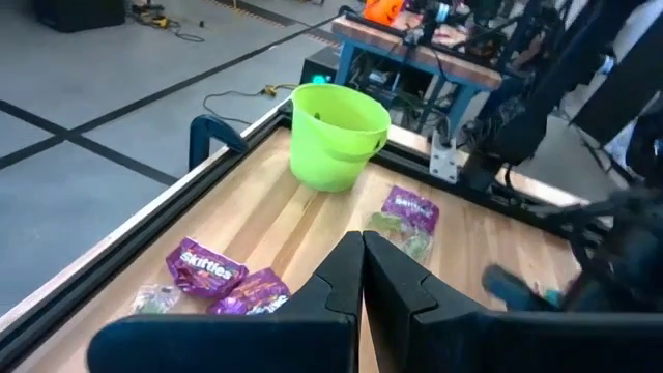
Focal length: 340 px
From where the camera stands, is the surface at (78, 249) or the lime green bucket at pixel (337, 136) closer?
the lime green bucket at pixel (337, 136)
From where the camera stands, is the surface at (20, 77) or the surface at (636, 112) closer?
the surface at (20, 77)
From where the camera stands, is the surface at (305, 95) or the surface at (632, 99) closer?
the surface at (305, 95)
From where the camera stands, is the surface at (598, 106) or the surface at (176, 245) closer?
the surface at (176, 245)
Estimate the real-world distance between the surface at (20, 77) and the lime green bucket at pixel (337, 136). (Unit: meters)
about 2.58 m
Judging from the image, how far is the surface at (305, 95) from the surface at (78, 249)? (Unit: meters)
about 1.23 m
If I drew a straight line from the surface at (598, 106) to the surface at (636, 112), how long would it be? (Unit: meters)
about 0.39 m
